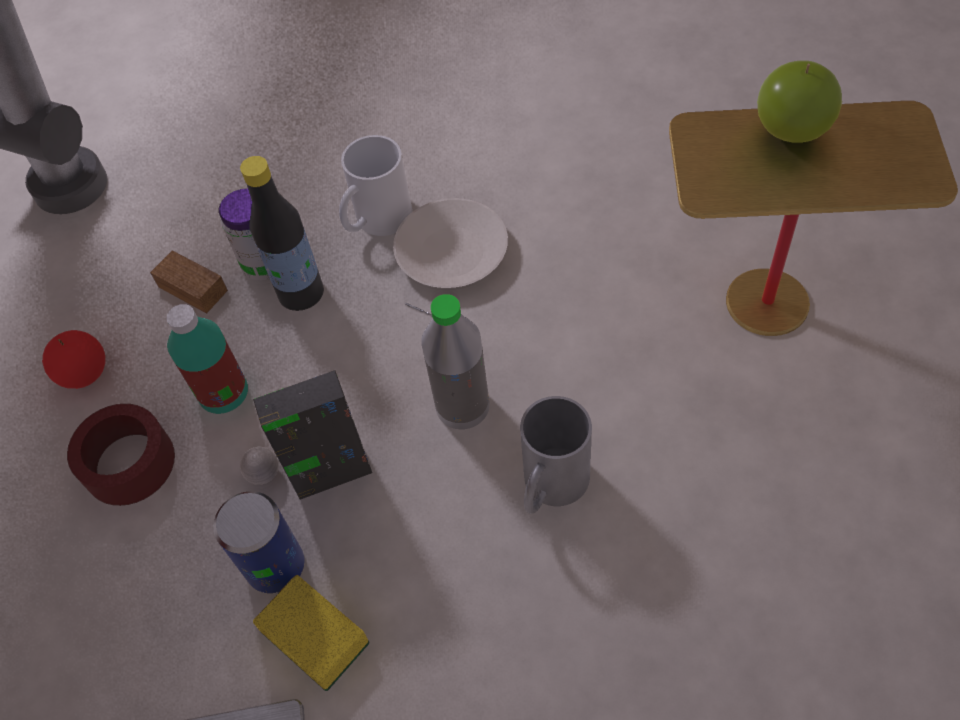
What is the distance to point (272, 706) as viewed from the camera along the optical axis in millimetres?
1006

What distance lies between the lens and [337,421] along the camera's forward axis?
1.04 m

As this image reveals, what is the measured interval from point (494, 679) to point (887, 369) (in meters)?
0.57

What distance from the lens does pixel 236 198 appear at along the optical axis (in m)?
1.24

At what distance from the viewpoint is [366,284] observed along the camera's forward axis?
4.256 ft

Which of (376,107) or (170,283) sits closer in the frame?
(170,283)

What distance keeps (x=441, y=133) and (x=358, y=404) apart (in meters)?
0.45

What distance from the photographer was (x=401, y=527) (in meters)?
1.11

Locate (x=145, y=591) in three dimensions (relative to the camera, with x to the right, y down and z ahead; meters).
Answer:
(-0.362, 0.250, 1.094)

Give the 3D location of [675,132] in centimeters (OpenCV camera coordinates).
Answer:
(20.3, -23.6, 105.2)

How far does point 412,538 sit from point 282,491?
0.534ft

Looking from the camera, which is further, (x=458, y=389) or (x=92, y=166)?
(x=92, y=166)

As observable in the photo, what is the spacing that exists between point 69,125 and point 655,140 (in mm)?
784

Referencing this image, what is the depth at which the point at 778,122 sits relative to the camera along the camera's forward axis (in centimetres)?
99.3

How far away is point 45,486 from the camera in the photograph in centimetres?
117.3

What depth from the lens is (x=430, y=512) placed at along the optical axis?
111.9 centimetres

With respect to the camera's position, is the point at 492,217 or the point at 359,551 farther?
the point at 492,217

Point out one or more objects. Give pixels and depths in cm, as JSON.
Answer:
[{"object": "mug", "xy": [555, 437], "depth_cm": 112.5}, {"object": "can", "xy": [258, 541], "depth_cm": 98.3}]
